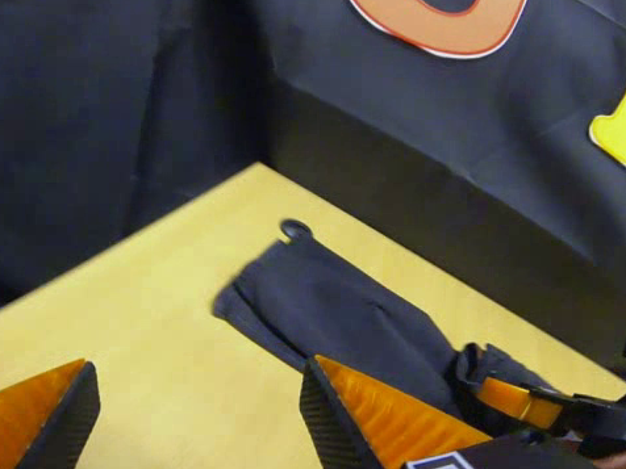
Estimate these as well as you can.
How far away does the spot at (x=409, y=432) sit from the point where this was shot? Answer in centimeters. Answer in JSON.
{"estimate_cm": 10.4}
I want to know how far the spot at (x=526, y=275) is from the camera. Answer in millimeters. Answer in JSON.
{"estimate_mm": 668}
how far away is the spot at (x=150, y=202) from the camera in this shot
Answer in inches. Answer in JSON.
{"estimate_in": 30.4}
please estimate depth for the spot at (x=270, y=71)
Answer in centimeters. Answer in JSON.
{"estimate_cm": 64.1}
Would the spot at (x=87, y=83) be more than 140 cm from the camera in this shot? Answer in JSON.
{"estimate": false}
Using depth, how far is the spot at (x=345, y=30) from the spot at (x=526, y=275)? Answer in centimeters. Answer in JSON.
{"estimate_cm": 54.3}
